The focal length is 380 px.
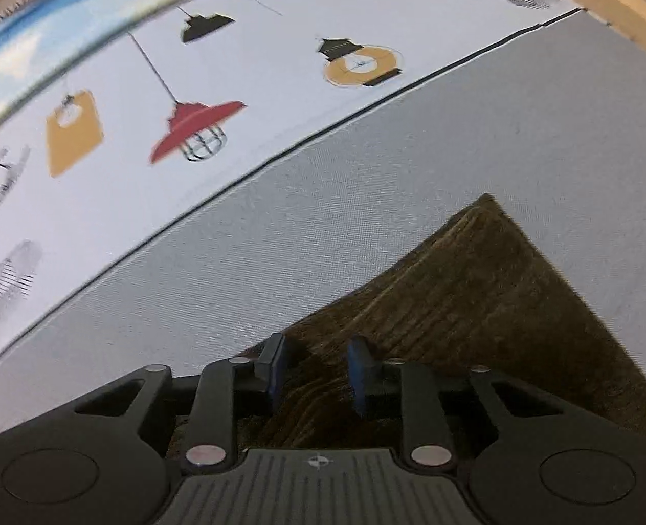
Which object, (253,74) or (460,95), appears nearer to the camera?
(460,95)

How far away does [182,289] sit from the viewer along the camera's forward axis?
19.4 cm

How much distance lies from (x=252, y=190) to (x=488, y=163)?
5.59 inches

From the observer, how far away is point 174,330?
184 mm

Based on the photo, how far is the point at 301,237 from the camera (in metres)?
0.200

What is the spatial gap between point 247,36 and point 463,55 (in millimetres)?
191

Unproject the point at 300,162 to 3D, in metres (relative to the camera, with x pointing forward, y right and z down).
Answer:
(0.223, -0.013, -0.060)

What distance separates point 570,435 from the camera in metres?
0.055

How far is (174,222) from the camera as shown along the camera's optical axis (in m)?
0.215

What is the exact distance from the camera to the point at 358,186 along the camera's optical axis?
0.210 m

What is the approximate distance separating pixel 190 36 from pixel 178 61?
0.047m

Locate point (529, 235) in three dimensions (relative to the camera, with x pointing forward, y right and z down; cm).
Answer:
(18.4, 11.1, -1.4)

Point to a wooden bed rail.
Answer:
[630, 14]

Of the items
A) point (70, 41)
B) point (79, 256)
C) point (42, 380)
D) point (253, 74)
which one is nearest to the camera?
point (42, 380)

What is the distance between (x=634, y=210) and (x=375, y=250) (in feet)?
0.574

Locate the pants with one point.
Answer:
(486, 299)

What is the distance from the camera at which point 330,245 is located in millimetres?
196

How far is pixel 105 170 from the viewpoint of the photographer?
245 mm

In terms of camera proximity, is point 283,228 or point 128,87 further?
point 128,87
